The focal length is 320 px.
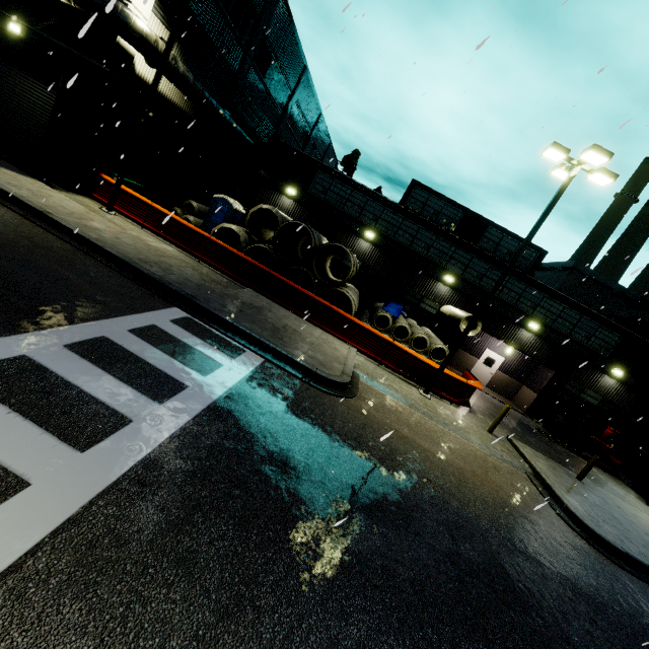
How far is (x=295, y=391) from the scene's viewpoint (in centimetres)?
795

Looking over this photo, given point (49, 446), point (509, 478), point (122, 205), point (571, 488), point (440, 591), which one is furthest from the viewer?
point (122, 205)

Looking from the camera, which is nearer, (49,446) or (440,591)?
(49,446)

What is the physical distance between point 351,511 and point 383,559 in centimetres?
77

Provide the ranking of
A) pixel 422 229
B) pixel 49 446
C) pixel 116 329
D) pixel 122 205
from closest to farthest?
pixel 49 446 < pixel 116 329 < pixel 122 205 < pixel 422 229

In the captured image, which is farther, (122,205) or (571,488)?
(122,205)

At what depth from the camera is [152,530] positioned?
338 centimetres

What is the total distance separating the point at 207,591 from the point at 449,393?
12644 millimetres

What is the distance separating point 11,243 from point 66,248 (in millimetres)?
1319

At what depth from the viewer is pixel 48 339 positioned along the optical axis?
17.0 feet

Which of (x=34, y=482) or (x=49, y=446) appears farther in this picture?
(x=49, y=446)

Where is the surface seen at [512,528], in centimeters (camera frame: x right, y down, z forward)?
(422, 458, 727)

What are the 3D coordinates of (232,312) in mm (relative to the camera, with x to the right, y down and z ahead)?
(-2835, -360, 10023)

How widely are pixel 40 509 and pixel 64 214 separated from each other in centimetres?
1061

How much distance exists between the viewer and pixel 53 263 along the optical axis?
760 centimetres

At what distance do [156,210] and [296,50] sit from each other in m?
19.3

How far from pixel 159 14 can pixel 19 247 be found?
1295 centimetres

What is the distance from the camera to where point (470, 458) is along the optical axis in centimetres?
982

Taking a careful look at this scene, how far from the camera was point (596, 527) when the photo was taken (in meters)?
9.20

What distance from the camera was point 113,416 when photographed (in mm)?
4461

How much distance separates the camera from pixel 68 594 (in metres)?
2.62

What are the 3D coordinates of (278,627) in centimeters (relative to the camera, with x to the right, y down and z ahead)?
(-45, 296, 317)

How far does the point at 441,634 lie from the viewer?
4000mm
